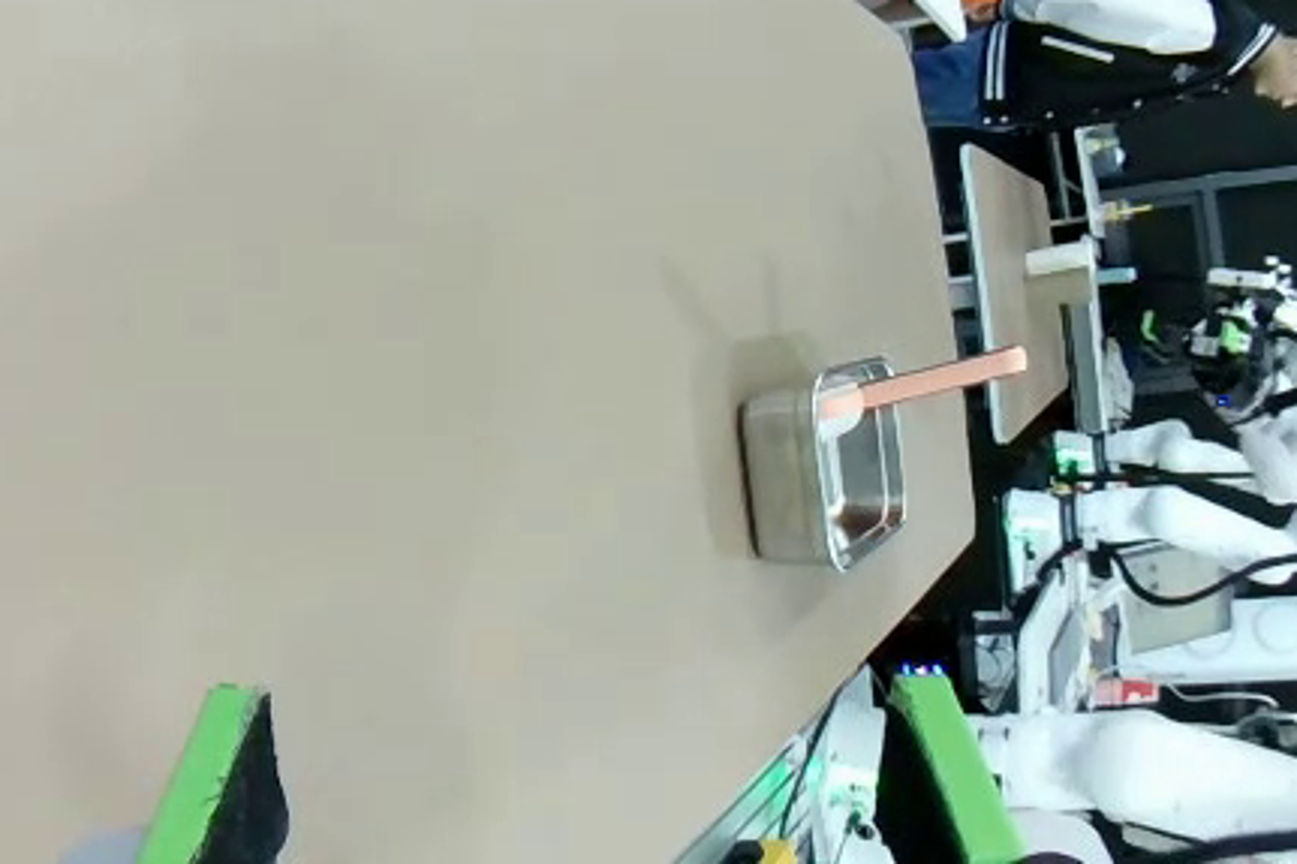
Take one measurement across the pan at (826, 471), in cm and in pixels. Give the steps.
True span ≈ 11.7 cm
Edge pixels: (814, 380), (834, 571)
Span in pixels = sqrt((834 - 814)^2 + (571 - 380)^2) = 192 px
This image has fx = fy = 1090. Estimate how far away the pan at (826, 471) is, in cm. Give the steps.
Depth = focal length * true span / span in pixels = 1090 * 11.7 / 192 = 66.4 cm
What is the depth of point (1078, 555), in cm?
232.9
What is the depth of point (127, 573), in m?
0.304
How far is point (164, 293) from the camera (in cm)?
32.6
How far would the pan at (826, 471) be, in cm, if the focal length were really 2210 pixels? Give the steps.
Depth = focal length * true span / span in pixels = 2210 * 11.7 / 192 = 134.7 cm
